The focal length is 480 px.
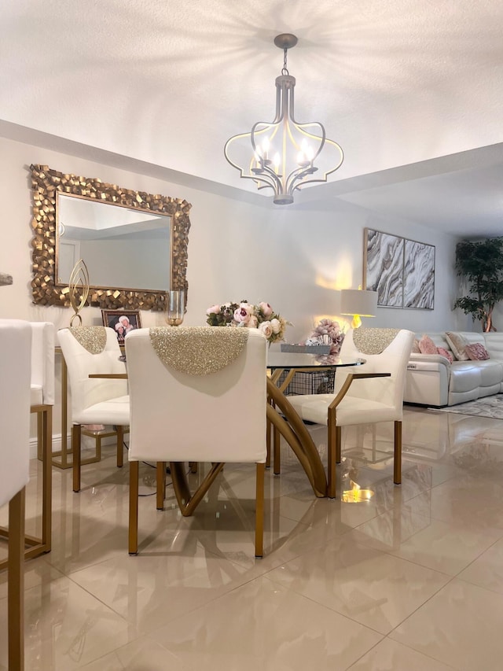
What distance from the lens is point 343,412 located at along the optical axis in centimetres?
266

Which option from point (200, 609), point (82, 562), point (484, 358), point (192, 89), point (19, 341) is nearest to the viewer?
point (19, 341)

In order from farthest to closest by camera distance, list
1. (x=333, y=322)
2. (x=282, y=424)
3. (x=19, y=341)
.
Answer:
(x=333, y=322) → (x=282, y=424) → (x=19, y=341)

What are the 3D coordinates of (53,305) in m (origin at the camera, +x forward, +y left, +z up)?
(3.44, 1.41, 0.21)

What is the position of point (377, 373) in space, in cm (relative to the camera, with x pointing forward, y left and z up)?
(288, -75, -22)

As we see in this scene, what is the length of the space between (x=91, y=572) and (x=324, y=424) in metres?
1.39

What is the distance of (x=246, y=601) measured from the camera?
1.61 metres

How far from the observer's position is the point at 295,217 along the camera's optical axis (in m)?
5.33

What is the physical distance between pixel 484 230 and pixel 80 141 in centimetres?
683

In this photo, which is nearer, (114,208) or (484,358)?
(114,208)

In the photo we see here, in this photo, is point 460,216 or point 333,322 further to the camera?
point 460,216

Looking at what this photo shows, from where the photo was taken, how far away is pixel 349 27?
2.57 meters

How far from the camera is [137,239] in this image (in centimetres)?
391

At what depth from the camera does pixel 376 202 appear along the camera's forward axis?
6.07 m

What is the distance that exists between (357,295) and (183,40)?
3461 mm

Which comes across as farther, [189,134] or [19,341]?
[189,134]

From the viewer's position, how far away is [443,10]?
2.38 m

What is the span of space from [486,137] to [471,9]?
4.04 feet

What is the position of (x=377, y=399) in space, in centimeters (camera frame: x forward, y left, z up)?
(303, -79, -40)

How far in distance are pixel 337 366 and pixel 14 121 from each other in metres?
2.46

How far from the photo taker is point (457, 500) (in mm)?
2582

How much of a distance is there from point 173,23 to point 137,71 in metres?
0.54

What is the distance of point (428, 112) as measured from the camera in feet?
11.5
